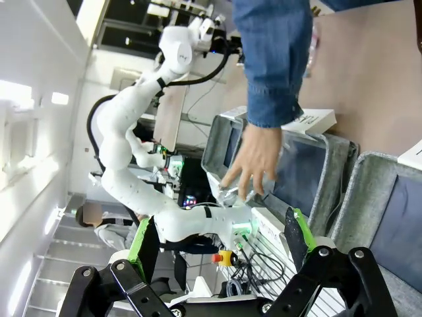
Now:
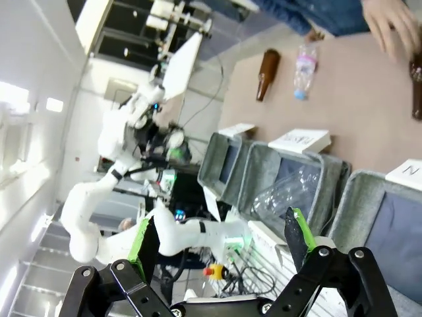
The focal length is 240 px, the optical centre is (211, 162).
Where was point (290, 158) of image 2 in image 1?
[293, 139]
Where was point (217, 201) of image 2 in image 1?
[221, 187]
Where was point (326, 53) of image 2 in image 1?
[327, 28]
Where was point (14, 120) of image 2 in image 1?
[18, 117]
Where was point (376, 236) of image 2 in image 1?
[388, 224]
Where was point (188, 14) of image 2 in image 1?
[189, 1]
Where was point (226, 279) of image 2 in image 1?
[235, 266]
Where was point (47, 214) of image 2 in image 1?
[59, 207]
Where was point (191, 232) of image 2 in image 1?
[197, 218]
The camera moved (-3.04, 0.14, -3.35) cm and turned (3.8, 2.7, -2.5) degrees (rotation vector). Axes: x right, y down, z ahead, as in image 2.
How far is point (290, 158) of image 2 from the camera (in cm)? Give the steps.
Match in image 1: (293, 139)
Lens distortion: too large to triangulate
Depth ≈ 64.5 cm
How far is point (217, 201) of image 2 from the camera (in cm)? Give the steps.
Match in image 1: (221, 187)
Lens distortion: small
Without the rotation = (221, 187) rotated by (-3.8, -2.7, 2.5) degrees = (208, 203)
Shift in x = 208 - 217 = -9 px, too small to triangulate
Depth ≈ 80.2 cm
